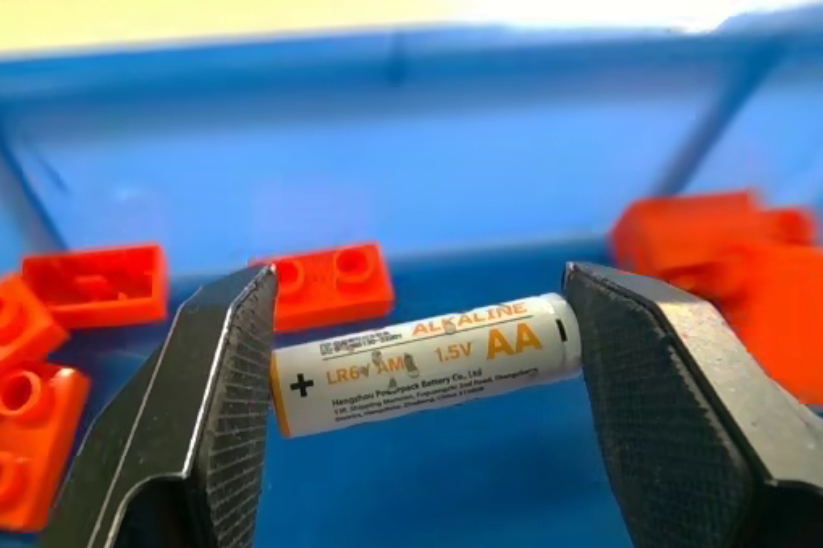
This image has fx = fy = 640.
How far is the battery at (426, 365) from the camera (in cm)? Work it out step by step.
Real span: about 1.4 cm
Endpoints: (417, 321), (435, 408)
Span in the image = sqrt((435 - 417)^2 + (408 - 321)^2) = 89 px
Distance = focal length * real span / span in the image = 640 * 1.4 / 89 = 10.1 cm
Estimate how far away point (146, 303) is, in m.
0.140
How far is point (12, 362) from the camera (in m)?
0.126
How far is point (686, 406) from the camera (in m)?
0.065
